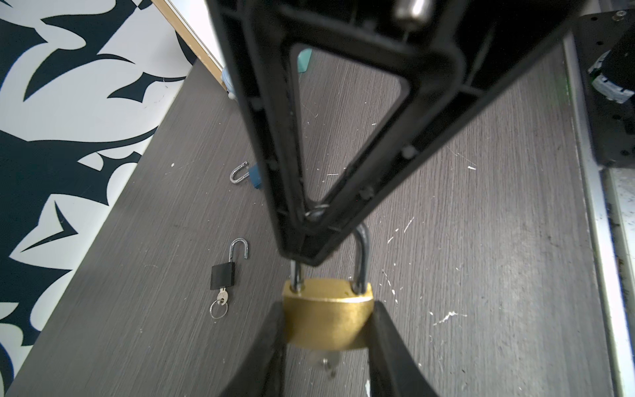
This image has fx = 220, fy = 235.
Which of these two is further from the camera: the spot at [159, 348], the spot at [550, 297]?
The spot at [159, 348]

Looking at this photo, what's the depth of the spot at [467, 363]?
201 mm

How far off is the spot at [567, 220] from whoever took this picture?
219 mm

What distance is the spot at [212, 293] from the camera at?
303 mm

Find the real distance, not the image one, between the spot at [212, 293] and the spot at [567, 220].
415 mm

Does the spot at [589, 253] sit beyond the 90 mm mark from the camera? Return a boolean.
True

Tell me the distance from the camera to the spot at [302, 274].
90 mm

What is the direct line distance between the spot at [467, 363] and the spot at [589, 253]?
147 mm

